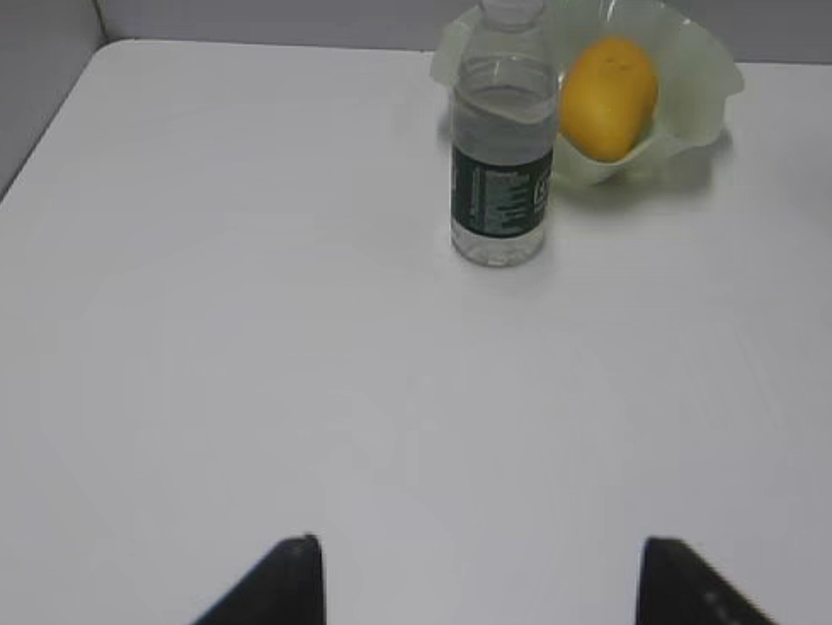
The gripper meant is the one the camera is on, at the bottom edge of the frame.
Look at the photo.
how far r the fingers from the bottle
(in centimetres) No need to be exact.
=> approximately 36 cm
